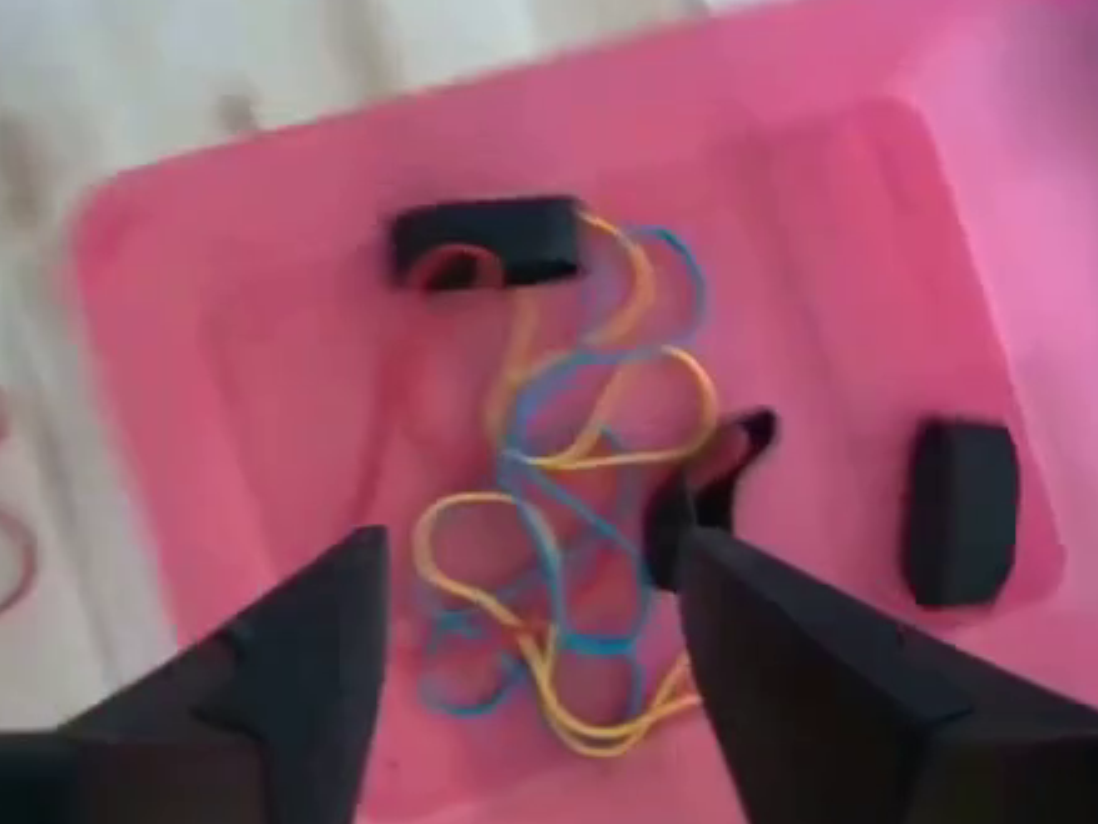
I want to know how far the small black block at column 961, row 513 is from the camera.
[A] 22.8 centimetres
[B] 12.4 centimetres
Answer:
A
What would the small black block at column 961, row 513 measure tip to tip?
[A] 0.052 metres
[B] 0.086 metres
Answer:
A
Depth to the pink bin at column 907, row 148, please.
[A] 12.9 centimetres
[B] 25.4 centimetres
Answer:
B
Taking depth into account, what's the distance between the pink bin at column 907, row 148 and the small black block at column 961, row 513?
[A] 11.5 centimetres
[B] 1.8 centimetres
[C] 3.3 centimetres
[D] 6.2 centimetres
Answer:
A
